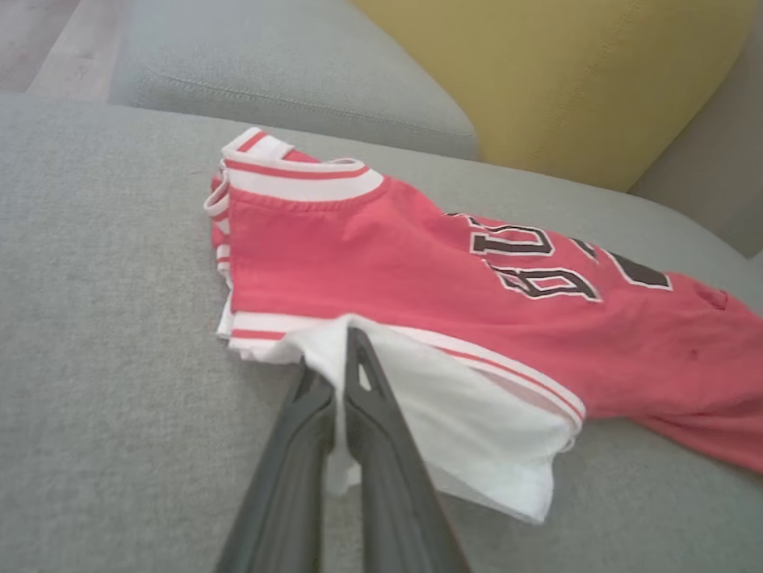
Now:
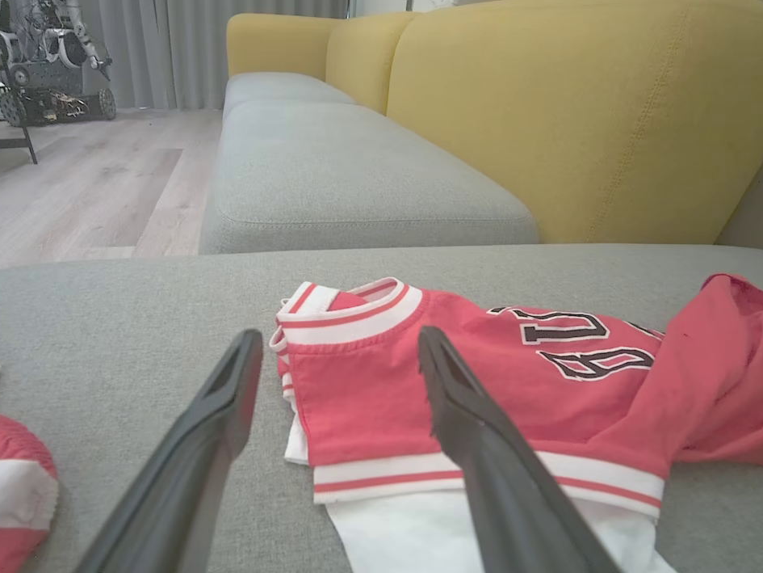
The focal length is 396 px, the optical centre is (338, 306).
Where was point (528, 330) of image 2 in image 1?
[478, 239]
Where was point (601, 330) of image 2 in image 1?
[546, 248]
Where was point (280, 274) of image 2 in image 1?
[214, 139]
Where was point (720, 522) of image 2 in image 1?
[609, 421]
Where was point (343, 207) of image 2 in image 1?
[287, 83]
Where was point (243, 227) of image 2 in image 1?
[167, 84]
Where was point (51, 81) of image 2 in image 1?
out of view
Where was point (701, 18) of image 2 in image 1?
out of view
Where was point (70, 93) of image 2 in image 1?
out of view
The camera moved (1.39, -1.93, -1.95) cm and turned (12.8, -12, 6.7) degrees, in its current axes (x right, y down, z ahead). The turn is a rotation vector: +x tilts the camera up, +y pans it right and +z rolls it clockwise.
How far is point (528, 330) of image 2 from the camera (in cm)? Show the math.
In image 1: (478, 239)
Lens distortion: small
With the camera's turn undone = (478, 239) rotated by (-12.8, 12, -6.7) degrees = (572, 304)
Shift in x = 572 - 528 = 44 px
Pixels from centre = 572 - 338 = 234 px
Depth = (focal length * move right - pixels from centre * move ahead) / shift = (396 * 1.39 - 234 * (-1.95)) / 44 = (550.44 - (-456.3)) / 44 = 1006.74 / 44 = 22.9 cm
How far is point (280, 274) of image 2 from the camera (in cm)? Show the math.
In image 1: (214, 139)
Lens distortion: small
With the camera's turn undone = (214, 139) rotated by (-12.8, 12, -6.7) degrees = (294, 250)
Shift in y = 250 - 274 = -24 px
Pixels from centre = 250 - 306 = -56 px
Depth = (focal length * move down - pixels from centre * move ahead) / shift = (396 * (-1.93) - (-56) * (-1.95)) / (-24) = (-764.28 - 109.2) / (-24) = -873.48 / (-24) = 36.4 cm
